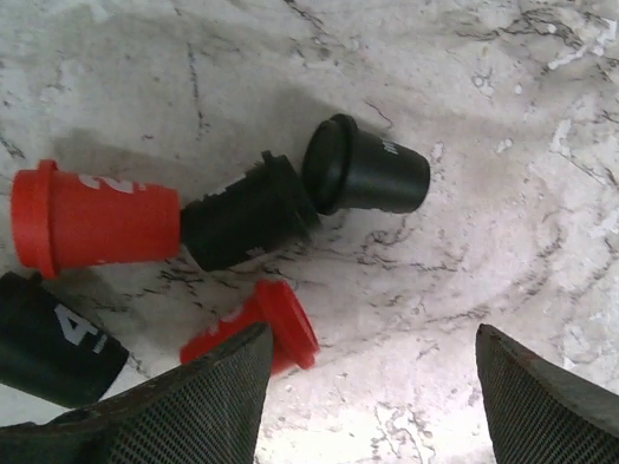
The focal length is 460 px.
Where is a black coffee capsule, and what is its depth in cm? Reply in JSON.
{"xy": [352, 169], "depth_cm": 15.5}
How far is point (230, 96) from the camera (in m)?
0.172
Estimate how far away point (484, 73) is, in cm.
20.5
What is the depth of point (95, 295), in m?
0.164
